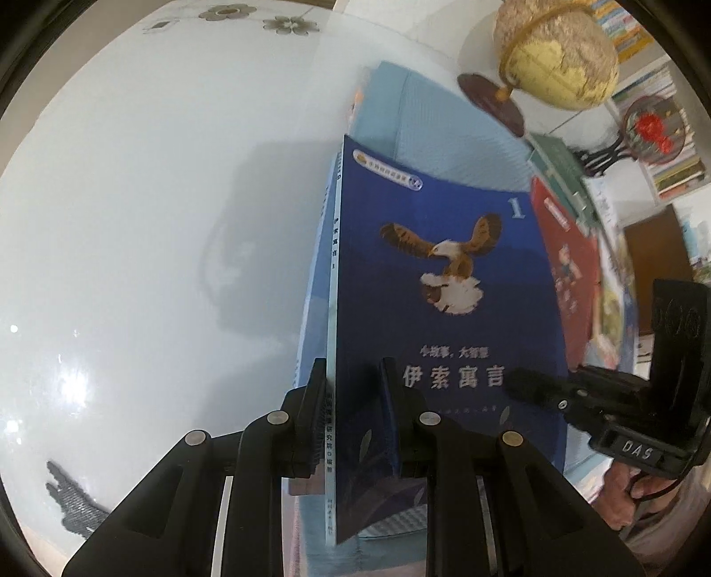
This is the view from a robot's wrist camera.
Prompt: In this picture, how far from the camera is pixel (495, 320)? Answer in cm. Round it.
Response: 15 cm

Prompt: Depth reading at pixel (441, 279)? Answer in cm. Round it.
Response: 15 cm

Prompt: Range to pixel (409, 187)? Answer in cm. Round it.
Response: 16 cm

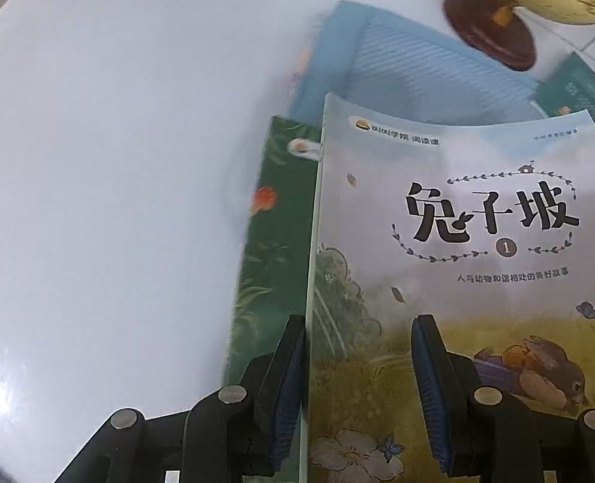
Prompt: In this picture, how far from the camera is pixel (469, 256)? Answer in cm. Round it.
Response: 14 cm

Prompt: Depth reading at pixel (141, 38)? Answer in cm. Round it.
Response: 28 cm

Prompt: Range to pixel (141, 26)? Answer in cm. Round it.
Response: 28 cm

